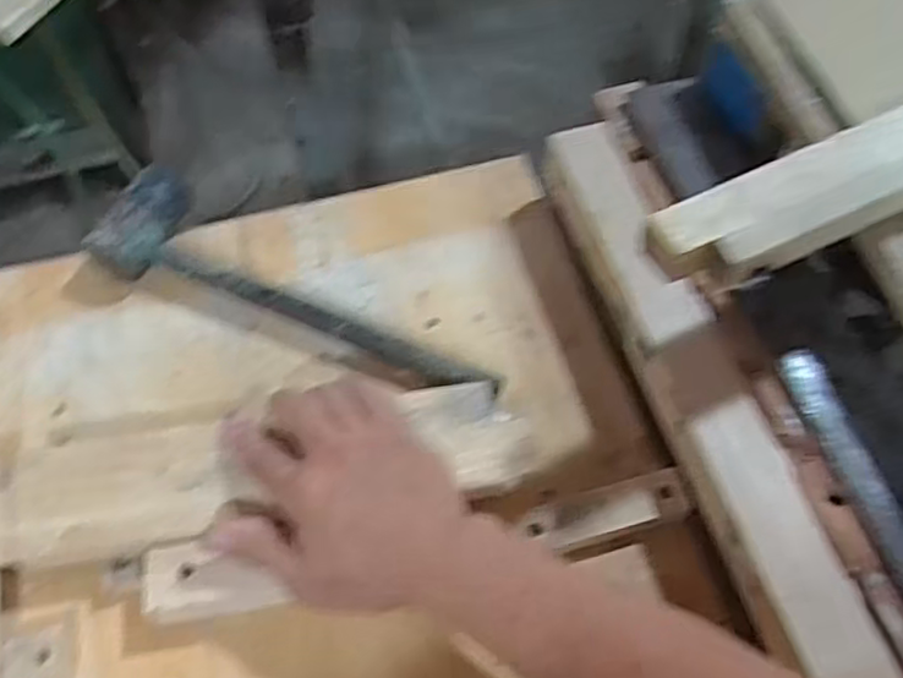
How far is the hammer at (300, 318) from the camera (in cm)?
60.8
